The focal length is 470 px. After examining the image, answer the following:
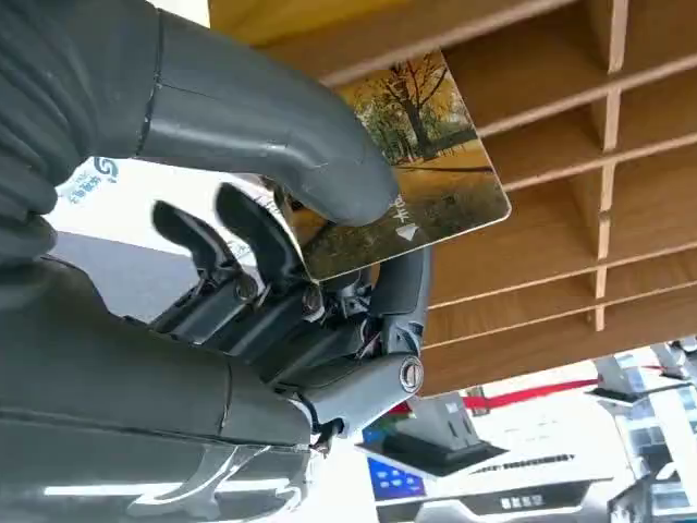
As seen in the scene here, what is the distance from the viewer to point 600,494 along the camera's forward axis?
6.492m

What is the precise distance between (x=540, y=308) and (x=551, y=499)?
319.27 inches

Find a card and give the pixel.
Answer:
[407, 175]

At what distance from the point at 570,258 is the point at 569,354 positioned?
0.069 metres

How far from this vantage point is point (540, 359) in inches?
9.62

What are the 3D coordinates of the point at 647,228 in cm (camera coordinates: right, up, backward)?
(12.4, 1.4, -18.6)

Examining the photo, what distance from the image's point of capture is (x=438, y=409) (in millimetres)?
1434

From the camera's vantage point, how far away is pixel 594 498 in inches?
256.87

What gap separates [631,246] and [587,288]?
0.031m

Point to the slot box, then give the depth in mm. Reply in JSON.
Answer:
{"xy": [682, 163], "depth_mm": 190}

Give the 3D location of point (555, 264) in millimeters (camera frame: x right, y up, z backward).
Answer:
(90, -1, -197)

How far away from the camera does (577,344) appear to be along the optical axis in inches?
9.36

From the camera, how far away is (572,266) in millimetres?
194

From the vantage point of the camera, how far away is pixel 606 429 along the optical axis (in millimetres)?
6637

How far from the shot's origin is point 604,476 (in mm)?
6518
